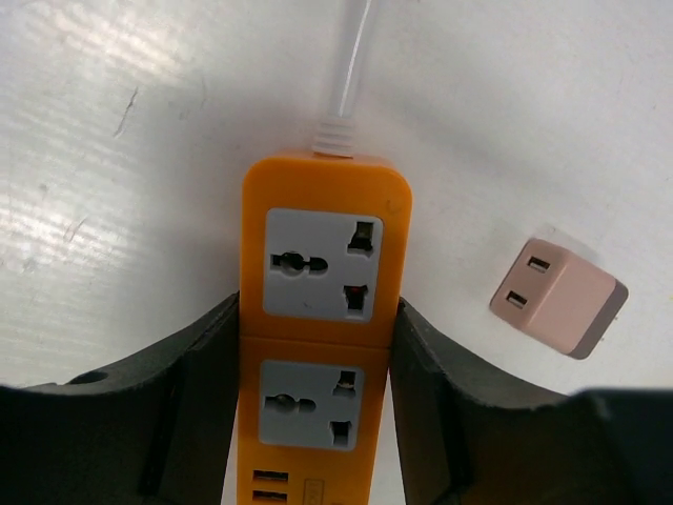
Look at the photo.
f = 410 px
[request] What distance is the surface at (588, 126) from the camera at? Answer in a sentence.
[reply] In camera coordinates, the surface at (588, 126) has a depth of 17.7cm.
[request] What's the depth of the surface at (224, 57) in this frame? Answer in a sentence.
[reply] The surface at (224, 57) lies at roughly 12.9cm from the camera.
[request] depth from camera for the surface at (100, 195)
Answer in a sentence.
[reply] In this image, the depth of the surface at (100, 195) is roughly 13.1cm.
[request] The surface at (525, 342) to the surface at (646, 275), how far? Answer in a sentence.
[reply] Going straight from the surface at (525, 342) to the surface at (646, 275) covers 7.9cm.
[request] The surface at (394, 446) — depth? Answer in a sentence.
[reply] From the lens, the surface at (394, 446) is about 20.4cm away.
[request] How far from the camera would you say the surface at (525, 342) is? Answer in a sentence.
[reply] The camera depth at the surface at (525, 342) is 20.8cm.
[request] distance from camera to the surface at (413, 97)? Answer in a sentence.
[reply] From the look of it, the surface at (413, 97) is 15.1cm from the camera.
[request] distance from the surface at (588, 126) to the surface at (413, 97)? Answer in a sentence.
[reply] The vector from the surface at (588, 126) to the surface at (413, 97) has a length of 8.6cm.
